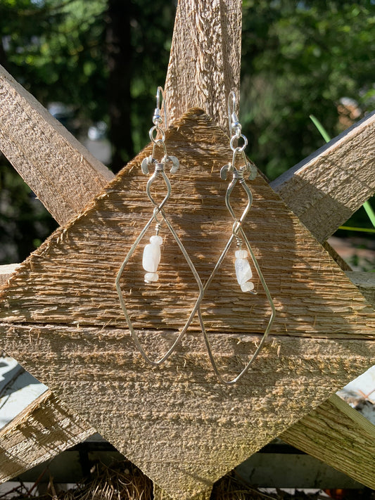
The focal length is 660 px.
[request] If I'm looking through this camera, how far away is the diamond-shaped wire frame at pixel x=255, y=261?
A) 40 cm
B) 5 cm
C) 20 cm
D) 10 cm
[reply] C
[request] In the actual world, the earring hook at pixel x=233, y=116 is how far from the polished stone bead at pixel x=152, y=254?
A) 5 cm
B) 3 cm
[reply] A
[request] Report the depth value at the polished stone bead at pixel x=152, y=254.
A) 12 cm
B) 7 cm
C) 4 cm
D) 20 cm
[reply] D
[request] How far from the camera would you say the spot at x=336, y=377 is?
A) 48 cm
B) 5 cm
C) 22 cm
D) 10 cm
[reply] C
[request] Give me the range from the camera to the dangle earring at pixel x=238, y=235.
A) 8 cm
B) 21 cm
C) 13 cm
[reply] B
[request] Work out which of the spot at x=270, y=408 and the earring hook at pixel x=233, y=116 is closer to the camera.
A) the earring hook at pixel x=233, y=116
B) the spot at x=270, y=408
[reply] A
